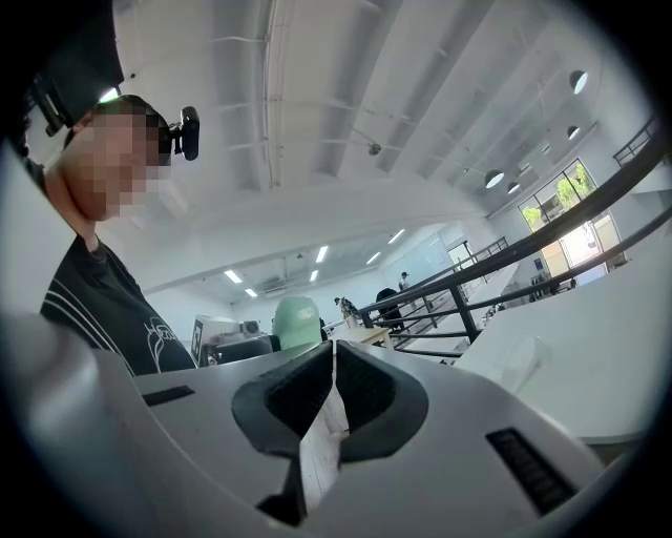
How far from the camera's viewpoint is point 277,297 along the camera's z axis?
6.651m

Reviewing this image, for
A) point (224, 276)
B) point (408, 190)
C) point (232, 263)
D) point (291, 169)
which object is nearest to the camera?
point (232, 263)

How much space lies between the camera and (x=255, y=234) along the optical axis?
2.452 m

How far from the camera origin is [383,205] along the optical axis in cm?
341.2

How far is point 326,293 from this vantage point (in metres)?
6.909

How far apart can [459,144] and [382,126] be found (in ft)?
8.304

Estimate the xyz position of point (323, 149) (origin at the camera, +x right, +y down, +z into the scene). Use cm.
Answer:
(-21.2, -221.5, 260.4)

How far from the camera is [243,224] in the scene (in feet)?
7.957

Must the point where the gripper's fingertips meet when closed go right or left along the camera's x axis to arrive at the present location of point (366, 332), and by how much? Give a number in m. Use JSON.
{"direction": "right", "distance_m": 0.399}

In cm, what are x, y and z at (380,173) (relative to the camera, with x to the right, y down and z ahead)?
(117.0, -238.5, 365.8)

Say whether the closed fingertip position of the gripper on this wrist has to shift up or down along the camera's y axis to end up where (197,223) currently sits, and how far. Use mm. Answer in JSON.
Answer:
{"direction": "up", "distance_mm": 808}

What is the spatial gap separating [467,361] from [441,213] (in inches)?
191.23

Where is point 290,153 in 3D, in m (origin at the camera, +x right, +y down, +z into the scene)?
(-0.789, -1.988, 2.398)

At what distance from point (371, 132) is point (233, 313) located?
781.0 cm

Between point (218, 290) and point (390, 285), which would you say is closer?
point (218, 290)

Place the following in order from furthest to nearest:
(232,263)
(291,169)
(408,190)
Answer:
(408,190), (291,169), (232,263)

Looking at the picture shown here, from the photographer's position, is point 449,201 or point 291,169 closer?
point 291,169

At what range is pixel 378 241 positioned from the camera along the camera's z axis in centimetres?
595.7

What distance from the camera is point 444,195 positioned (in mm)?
4315

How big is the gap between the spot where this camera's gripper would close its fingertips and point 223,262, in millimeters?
2747

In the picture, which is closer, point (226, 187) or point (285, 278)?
point (226, 187)

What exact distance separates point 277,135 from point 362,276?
20.838 ft

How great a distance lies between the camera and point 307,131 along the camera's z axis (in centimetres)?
215.2

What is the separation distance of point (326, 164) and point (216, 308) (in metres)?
6.249

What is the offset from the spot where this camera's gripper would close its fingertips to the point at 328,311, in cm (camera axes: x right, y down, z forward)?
(-29.7, 190.3, 663.2)

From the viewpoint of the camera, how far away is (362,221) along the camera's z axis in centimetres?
313.7

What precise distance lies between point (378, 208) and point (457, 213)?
3197 millimetres
